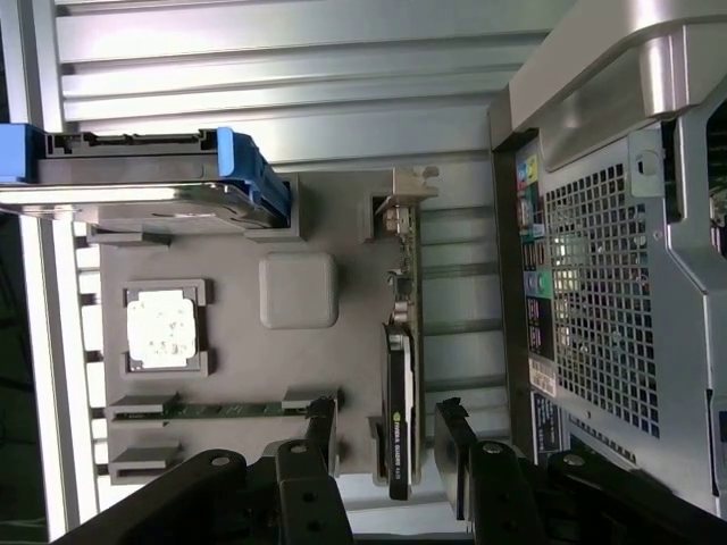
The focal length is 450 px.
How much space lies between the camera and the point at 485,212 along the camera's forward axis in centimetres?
31.1

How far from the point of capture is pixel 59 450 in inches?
12.24

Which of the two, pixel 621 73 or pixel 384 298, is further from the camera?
pixel 384 298

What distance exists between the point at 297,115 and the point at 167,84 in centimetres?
9.3

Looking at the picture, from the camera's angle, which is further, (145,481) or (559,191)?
(145,481)

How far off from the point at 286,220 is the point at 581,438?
22.3 cm

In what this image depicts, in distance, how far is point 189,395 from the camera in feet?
0.997

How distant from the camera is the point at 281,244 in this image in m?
0.302

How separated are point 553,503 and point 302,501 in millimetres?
53

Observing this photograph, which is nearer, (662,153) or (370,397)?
(662,153)

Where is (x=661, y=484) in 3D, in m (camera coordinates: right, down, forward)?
(0.116, 0.080, 0.172)

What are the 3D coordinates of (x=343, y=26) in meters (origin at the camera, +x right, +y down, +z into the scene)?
(-0.013, -0.174, 0.308)

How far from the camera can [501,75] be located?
309 mm

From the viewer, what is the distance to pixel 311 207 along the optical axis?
1.000 ft

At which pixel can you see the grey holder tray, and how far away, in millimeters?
(341, 227), 306 millimeters

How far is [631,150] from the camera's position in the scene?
15.8cm

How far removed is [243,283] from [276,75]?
0.146 meters

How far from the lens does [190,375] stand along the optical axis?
0.292 meters
